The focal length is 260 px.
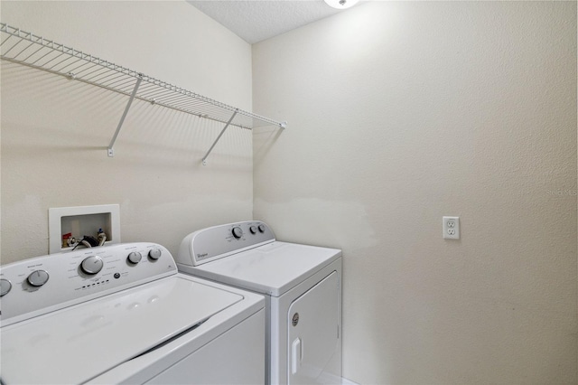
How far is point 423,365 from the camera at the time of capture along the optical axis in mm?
1489

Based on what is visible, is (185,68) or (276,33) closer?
(185,68)

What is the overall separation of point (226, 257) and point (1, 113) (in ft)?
3.83

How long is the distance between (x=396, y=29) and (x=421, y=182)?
0.93 metres

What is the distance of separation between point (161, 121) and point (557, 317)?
2253mm

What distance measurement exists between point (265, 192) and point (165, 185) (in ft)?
2.55

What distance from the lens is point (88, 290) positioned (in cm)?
101

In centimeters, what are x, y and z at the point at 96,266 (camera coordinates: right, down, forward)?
(-78, 30, 105)

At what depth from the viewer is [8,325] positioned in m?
0.82

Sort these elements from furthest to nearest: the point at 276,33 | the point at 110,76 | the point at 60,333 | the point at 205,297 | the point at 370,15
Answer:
the point at 276,33 > the point at 370,15 > the point at 110,76 > the point at 205,297 > the point at 60,333

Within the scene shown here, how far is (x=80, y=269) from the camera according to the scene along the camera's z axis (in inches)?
40.1

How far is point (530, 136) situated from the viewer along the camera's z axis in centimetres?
123

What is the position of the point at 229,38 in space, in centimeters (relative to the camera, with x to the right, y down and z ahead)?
(-45, -118, 197)

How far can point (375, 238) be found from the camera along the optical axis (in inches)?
64.4

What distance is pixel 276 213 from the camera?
6.70 feet

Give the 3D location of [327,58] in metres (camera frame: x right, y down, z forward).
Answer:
(0.27, -0.94, 1.81)

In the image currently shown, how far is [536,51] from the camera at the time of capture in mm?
1215

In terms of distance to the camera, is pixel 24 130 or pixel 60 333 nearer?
pixel 60 333

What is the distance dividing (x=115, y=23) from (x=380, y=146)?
159 cm

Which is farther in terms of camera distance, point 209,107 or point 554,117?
point 209,107

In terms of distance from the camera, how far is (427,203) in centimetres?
147

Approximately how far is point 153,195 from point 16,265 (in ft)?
2.14

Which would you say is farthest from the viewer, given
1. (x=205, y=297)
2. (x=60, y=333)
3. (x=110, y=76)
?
(x=110, y=76)
